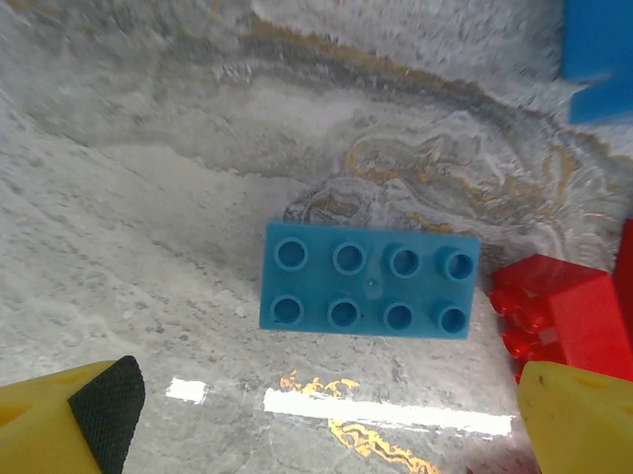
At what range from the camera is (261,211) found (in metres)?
0.128

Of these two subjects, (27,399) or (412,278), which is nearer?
(27,399)

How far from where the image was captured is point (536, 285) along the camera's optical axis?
0.378ft

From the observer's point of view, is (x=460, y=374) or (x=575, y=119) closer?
(x=575, y=119)

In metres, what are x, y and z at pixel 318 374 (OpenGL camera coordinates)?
(-0.001, -0.048, -0.136)

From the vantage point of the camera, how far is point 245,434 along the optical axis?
0.137 meters

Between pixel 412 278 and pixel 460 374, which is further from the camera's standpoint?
pixel 460 374

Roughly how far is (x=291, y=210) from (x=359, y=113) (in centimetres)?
3.9

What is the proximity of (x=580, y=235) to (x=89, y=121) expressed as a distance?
0.170m

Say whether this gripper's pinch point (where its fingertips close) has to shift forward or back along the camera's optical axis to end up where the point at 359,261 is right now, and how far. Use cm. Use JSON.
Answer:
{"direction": "forward", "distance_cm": 1.7}

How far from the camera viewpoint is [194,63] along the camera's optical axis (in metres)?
0.121

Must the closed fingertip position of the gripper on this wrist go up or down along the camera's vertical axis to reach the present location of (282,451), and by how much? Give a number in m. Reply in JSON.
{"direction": "down", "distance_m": 0.042}

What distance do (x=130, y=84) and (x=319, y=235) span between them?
76 mm

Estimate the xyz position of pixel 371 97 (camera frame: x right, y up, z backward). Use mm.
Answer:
(16, 46, -126)

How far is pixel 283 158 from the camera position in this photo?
0.126 metres

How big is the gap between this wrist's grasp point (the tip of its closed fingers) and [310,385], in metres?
0.047

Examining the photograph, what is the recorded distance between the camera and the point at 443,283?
4.52 inches

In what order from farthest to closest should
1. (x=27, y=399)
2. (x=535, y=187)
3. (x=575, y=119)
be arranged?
(x=535, y=187) > (x=575, y=119) > (x=27, y=399)

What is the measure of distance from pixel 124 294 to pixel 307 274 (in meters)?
0.064

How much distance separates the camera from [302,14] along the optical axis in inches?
4.77

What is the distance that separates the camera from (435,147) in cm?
13.0

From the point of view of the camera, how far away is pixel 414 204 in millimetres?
131

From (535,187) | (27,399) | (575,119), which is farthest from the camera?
(535,187)

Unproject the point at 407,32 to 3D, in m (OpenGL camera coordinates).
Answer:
(0.028, 0.067, -0.124)

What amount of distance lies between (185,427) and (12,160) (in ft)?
0.341

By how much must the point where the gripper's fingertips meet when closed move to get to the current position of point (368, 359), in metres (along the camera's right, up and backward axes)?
(0.015, -0.008, -0.044)

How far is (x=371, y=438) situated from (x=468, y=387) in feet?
0.131
